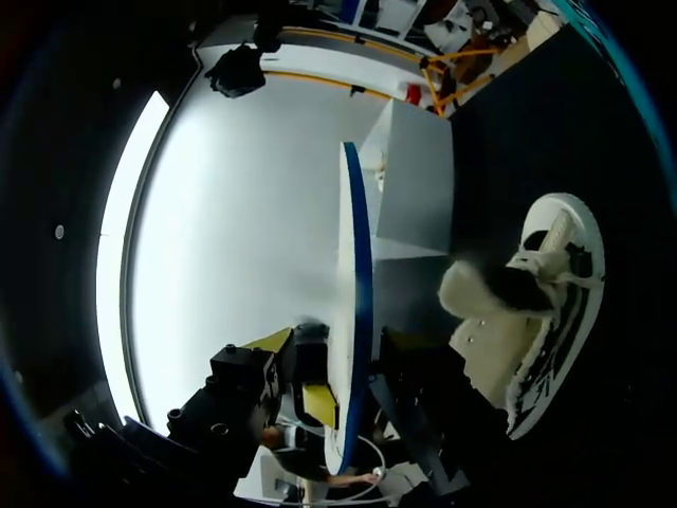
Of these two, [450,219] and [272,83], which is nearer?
[450,219]

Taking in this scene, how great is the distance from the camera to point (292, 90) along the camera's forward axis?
1.56 m

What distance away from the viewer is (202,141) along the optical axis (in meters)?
1.41

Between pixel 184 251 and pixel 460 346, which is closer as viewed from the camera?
pixel 460 346

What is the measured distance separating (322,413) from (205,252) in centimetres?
162.4

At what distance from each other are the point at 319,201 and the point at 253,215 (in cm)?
49.1

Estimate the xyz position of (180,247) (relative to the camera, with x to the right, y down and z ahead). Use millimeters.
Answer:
(-1206, -29, 1389)

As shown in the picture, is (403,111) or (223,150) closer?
(403,111)

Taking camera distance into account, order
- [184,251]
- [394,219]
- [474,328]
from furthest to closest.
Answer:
1. [184,251]
2. [394,219]
3. [474,328]

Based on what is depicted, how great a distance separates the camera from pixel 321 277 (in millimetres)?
1583

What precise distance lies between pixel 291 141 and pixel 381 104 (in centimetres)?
91.0

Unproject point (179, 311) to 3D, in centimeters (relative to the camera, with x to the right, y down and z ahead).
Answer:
(-125.0, 47.4, 137.5)

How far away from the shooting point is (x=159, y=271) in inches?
52.98

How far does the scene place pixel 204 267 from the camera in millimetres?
1428

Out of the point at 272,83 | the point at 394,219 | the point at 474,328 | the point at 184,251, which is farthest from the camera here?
the point at 272,83

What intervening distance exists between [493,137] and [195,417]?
42.7 cm

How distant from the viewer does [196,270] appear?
4.639 ft

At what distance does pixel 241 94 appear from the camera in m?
1.05

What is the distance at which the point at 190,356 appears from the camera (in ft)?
4.51

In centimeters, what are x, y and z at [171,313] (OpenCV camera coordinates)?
(-132.9, 49.9, 136.0)

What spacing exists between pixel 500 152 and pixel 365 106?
1.83m

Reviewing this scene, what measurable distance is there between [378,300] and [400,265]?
15.7cm

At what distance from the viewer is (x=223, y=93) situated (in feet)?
3.40
